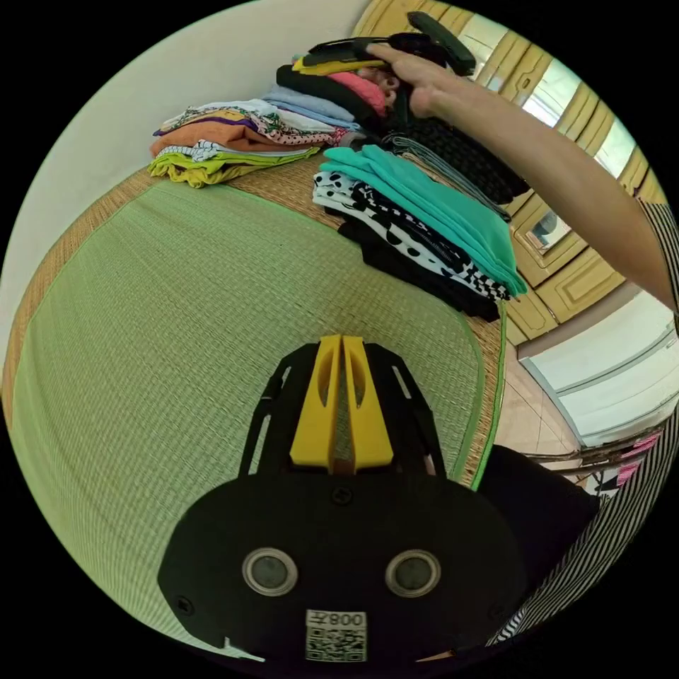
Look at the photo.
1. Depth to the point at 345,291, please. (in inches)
roughly 6.8 inches
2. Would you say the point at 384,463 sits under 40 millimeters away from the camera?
no
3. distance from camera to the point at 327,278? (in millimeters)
roughly 171 millimeters
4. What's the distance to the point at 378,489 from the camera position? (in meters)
roughly 0.048 meters
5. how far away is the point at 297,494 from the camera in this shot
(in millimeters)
roughly 47 millimeters
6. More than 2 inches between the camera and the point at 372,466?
yes
